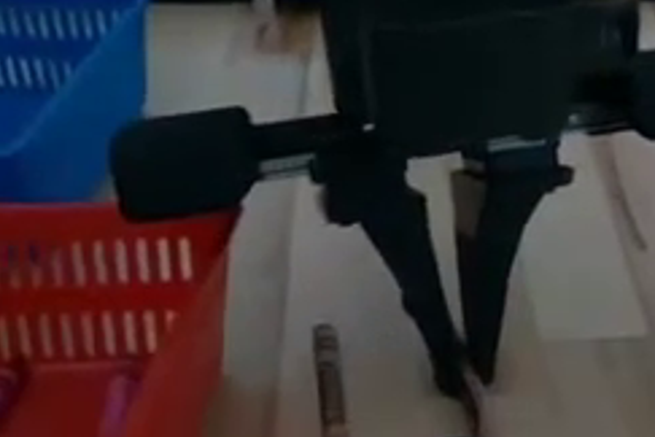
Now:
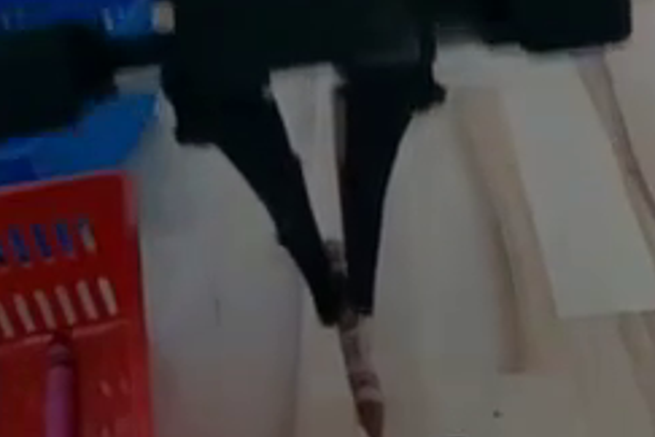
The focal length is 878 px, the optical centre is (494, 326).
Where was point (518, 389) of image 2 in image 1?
[496, 410]
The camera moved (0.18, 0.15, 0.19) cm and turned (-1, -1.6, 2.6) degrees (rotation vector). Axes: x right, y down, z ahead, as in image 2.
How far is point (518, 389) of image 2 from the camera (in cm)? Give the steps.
Match in image 1: (496, 410)
Lens distortion: small
With the camera's turn undone = (496, 410) rotated by (1, 1.6, -2.6) degrees = (524, 394)
Disparity in x = 524 - 518 = 6 px, too small to triangulate
Estimated depth ≈ 29.3 cm
